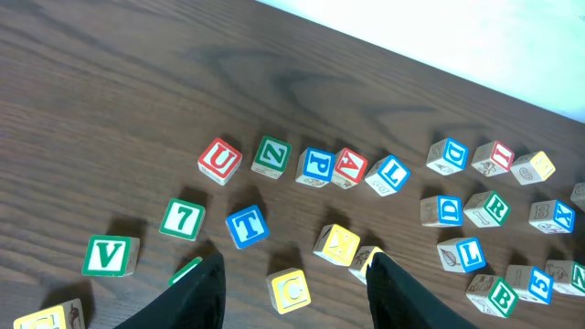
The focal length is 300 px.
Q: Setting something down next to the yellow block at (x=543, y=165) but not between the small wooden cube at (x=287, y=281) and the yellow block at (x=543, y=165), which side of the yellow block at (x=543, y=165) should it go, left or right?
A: right
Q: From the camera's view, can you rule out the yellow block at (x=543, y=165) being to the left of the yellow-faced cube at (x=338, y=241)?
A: yes
